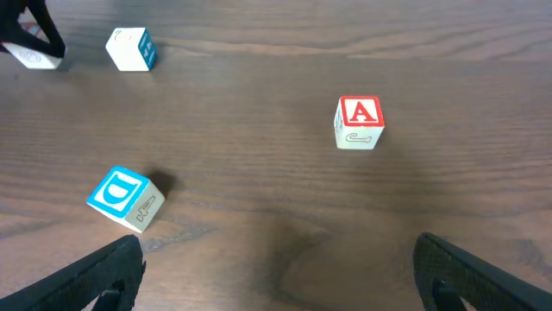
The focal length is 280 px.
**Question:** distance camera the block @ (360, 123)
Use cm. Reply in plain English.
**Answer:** The block @ (360, 123) has a depth from the camera of 20.3 cm.

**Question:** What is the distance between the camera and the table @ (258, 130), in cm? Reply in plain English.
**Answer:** The scene depth at the table @ (258, 130) is 23.7 cm.

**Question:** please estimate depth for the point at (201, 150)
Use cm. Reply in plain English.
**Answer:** The camera's distance to the point at (201, 150) comes out to 22.7 cm.

